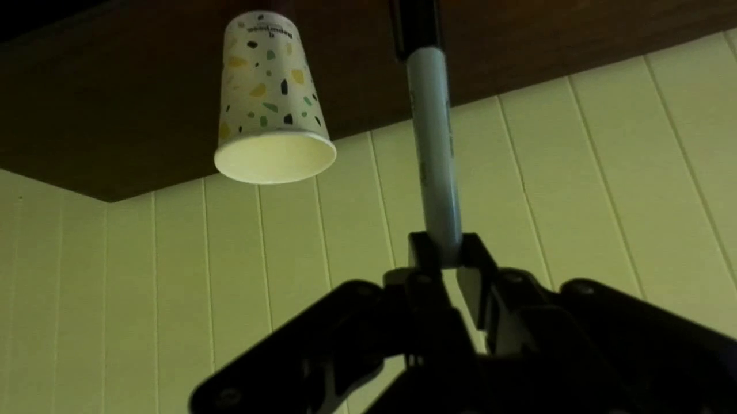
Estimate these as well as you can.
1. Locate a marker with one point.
<433, 137>
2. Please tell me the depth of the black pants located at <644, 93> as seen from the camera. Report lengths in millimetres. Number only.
Not in this picture
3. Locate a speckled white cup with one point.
<268, 85>
